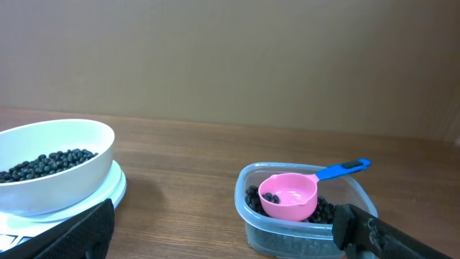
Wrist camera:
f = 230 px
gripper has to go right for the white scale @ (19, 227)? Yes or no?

no

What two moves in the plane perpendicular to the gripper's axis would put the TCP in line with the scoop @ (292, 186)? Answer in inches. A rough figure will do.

Move the gripper 4 in right and 5 in down.

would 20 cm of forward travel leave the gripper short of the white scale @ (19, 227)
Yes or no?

no

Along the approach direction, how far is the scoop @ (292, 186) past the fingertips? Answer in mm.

189 mm or so.

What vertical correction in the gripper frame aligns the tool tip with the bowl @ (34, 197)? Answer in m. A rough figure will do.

The TCP, moving up or down in gripper coordinates to center on the bowl @ (34, 197), needs to go 0.10 m down.

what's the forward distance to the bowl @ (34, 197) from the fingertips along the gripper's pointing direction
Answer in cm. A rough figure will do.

Still 12 cm.

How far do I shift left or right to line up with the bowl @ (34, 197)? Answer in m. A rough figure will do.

Should be 0.21 m left.

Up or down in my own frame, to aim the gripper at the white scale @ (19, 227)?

Shift down.

